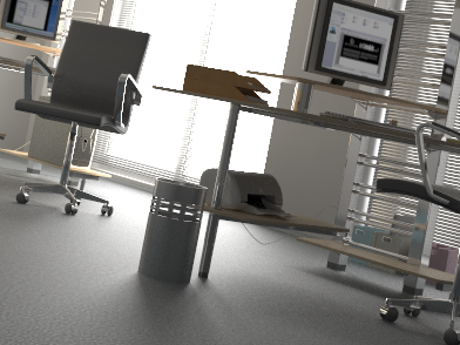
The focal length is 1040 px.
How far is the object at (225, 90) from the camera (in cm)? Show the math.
Endpoints: (182, 87), (266, 101)
True span ≈ 36.1 cm
Span in the image = sqrt((266 - 182)^2 + (101 - 87)^2) = 85 px
Depth = focal length * true span / span in the image = 1040 * 36.1 / 85 = 441.7 cm
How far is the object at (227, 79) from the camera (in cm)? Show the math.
Endpoints: (183, 86), (267, 88)
True span ≈ 35.7 cm
Span in the image = sqrt((267 - 183)^2 + (88 - 86)^2) = 84 px
Depth = focal length * true span / span in the image = 1040 * 35.7 / 84 = 442.0 cm
